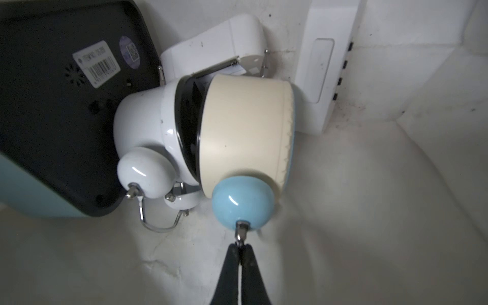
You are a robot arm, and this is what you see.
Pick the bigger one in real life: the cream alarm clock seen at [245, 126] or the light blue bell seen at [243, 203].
The cream alarm clock.
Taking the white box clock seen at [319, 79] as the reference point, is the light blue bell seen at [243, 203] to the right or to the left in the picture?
Left.
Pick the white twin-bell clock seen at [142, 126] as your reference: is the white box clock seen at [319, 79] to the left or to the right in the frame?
Right.
